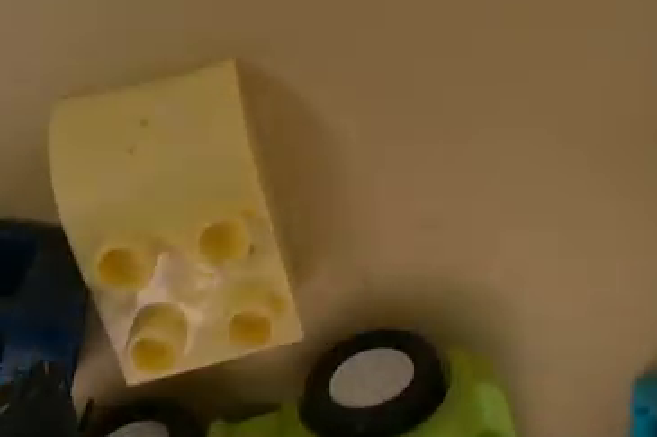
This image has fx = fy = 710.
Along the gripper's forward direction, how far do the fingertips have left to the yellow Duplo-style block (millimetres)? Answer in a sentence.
Ignoring sideways offset, the yellow Duplo-style block is ahead of the fingertips along the approach axis by 31 mm.
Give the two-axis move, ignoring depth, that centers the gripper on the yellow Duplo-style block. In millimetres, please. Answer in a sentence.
For a straight-on approach to the yellow Duplo-style block, shift the end effector 35 mm to the left and 11 mm up.
